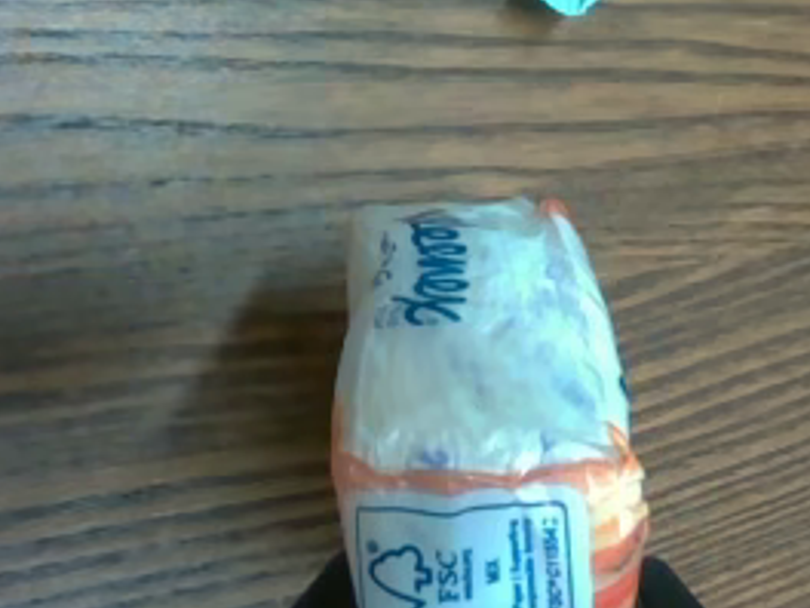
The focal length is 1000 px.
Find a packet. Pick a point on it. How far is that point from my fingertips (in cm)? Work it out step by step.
Where the fingertips would meet: pixel (511, 604), depth ≈ 9.5 cm
Packet: pixel (483, 468), depth ≈ 7.4 cm
Ahead = object depth − fingertip depth = 7.4 − 9.5 = -2.1 cm
Right of the fingertips ≈ -0.2 cm
Down from the fingertips ≈ -1.8 cm
Distance = √(ahead² + right² + down²) = √((-2.1)² + (-0.2)² + (-1.8)²) = 2.8 cm
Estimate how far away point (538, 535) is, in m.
0.075
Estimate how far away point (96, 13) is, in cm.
14.3
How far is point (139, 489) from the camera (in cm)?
14.4
